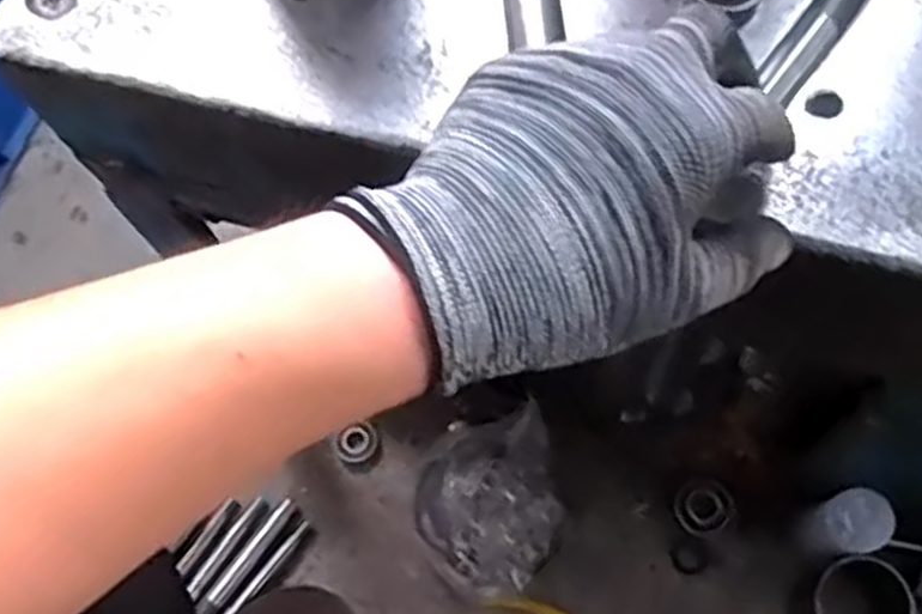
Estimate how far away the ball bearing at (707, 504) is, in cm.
76.6
